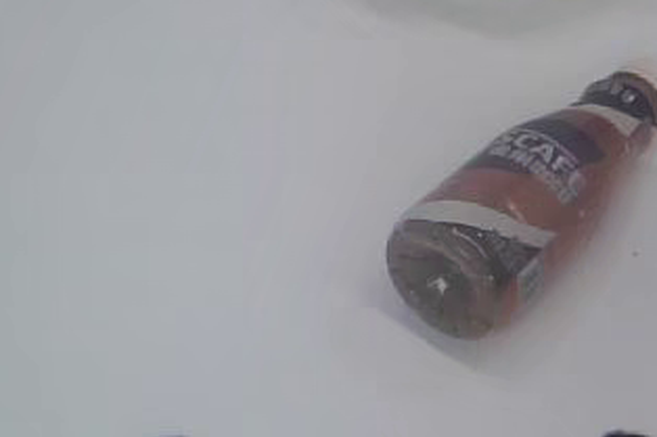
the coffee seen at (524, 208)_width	5.5 centimetres
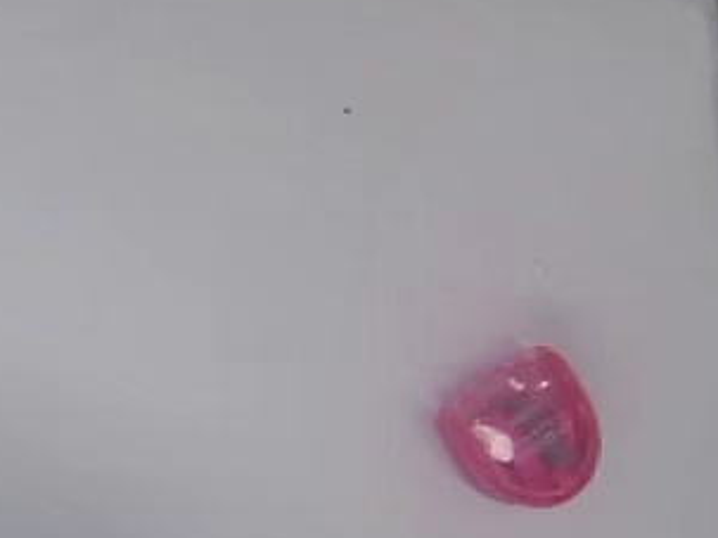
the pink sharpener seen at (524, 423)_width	3.9 centimetres
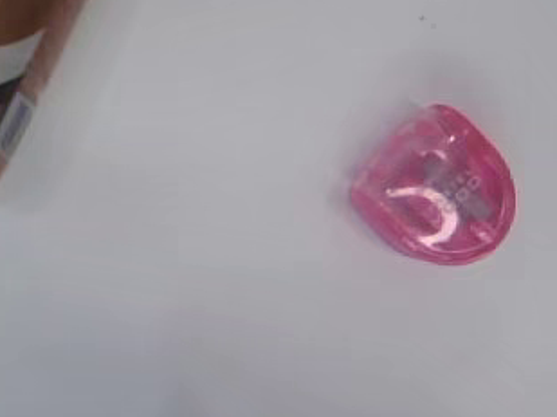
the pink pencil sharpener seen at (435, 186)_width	4.2 centimetres
